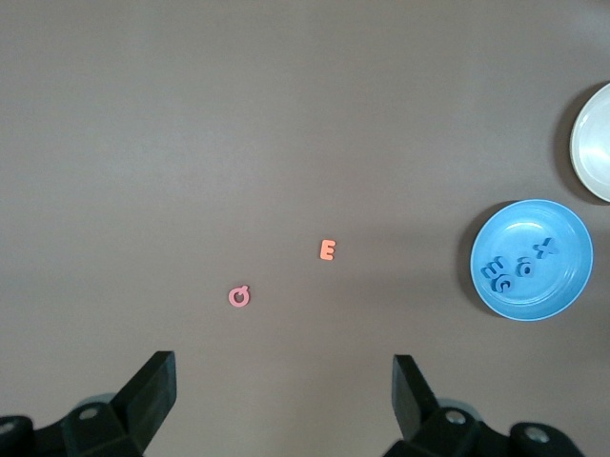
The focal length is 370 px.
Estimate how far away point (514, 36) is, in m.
0.569
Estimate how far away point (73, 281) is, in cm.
60.2
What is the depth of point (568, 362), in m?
0.630
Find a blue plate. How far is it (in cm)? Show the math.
Pixel: (532, 251)
Edge pixels: (531, 200), (531, 320)
Size in the image = 320 − 200 = 120 px
Actual size ≈ 19.5 cm
Distance = focal length × actual size / size in the image = 370 × 19.5 / 120 = 60.1 cm
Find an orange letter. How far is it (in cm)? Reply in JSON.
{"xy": [327, 249], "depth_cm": 59.5}
